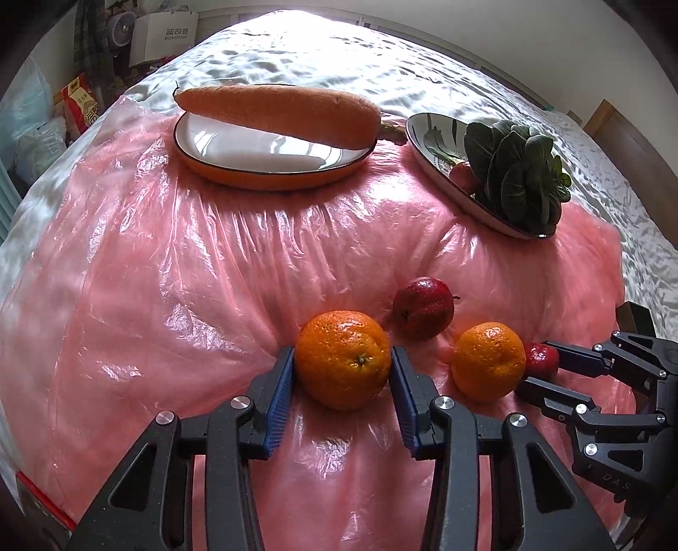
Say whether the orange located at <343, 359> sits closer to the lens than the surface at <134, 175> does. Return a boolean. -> true
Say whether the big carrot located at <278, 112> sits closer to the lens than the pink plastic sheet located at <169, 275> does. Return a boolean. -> false
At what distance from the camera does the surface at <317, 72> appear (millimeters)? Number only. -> 265
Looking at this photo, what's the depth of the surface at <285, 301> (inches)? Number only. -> 4.7
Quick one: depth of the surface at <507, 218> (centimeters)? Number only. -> 18.7
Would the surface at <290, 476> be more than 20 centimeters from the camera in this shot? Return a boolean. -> false
